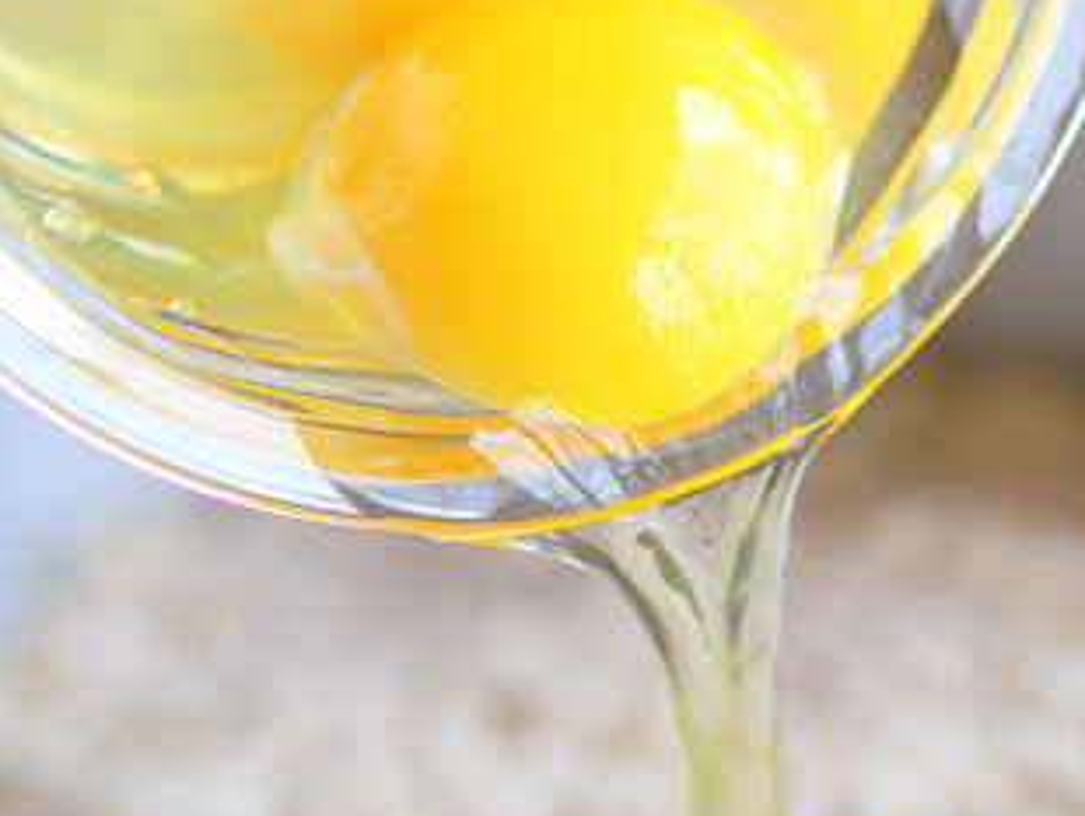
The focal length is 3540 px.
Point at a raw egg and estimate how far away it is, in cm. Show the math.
Location: (572, 201)
Endpoints: (271, 236), (838, 173)
Size in the image = √((838 − 271)² + (236 − 173)²) = 570 px
True size ≈ 4.0 cm
Distance = focal length × true size ÷ size in the image = 3540 × 4.0 ÷ 570 = 24.8 cm
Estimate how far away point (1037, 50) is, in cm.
25.8
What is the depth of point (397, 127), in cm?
25.0
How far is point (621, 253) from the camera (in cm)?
24.7
